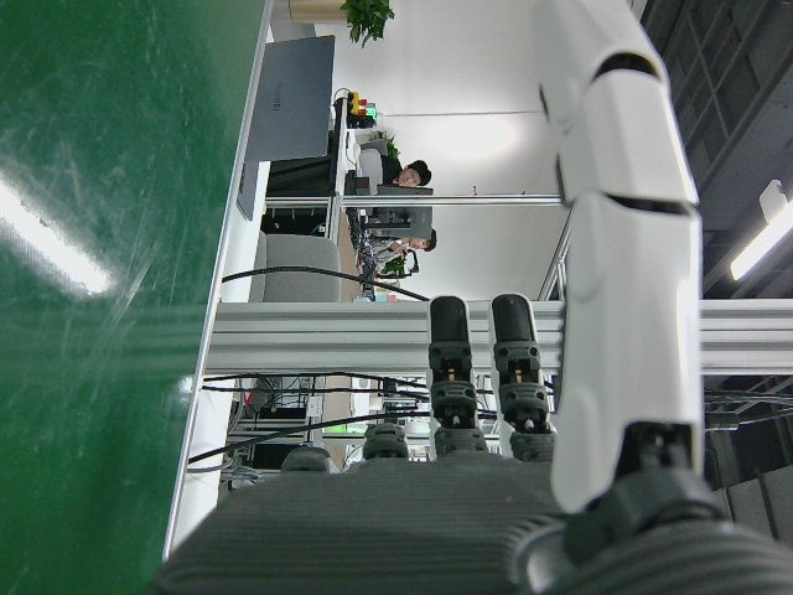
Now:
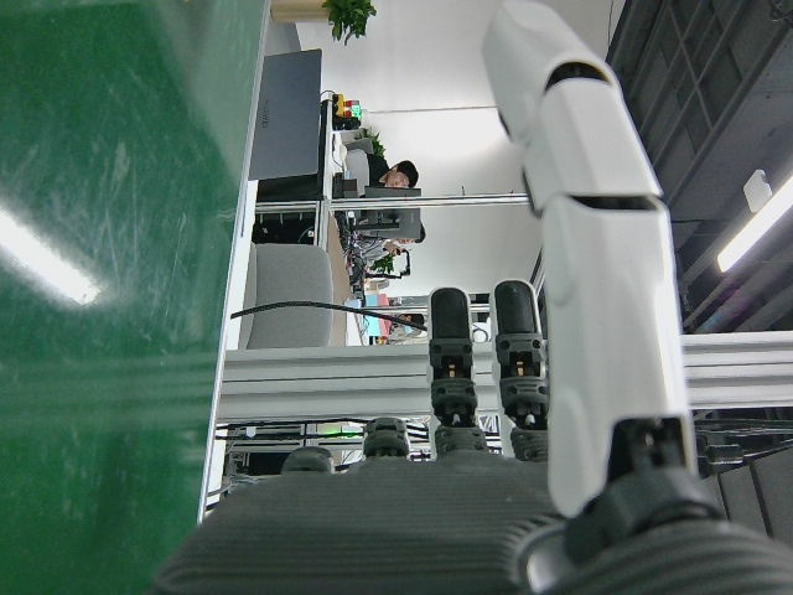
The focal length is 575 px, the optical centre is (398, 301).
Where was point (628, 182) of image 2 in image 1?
moved
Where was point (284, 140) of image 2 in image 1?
[296, 123]
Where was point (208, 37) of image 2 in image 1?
out of view
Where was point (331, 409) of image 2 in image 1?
[330, 362]
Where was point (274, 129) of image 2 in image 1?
[287, 112]
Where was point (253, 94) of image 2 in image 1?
[262, 47]
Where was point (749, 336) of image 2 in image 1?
[752, 303]
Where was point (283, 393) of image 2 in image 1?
[282, 346]
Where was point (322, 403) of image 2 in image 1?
[320, 356]
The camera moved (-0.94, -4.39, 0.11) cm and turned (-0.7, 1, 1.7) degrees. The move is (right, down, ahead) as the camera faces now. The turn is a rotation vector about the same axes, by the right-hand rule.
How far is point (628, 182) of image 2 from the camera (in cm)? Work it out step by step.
In image 1: it moved, so can't triangulate
Estimated depth ≈ 10.0 cm
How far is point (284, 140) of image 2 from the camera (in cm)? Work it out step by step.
In image 1: (296, 123)
Lens distortion: small
With the camera's turn undone = (296, 123) rotated by (0.7, -1, -1.7) degrees = (280, 118)
Parallax in y = 118 - 140 = -22 px
Pixels from centre = 118 - 301 = -183 px
Depth = (focal length * move down - pixels from centre * move ahead) / parallax = (575 * (-4.39) - (-183) * 0.11) / (-22) = (-2524.25 - (-20.13)) / (-22) = -2504.12 / (-22) = 113.8 cm
